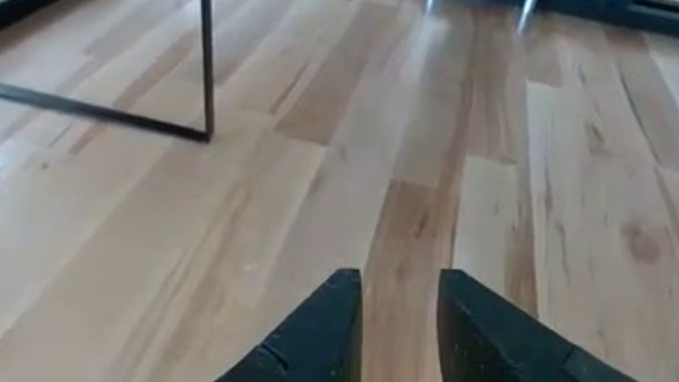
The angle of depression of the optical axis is 37 degrees.
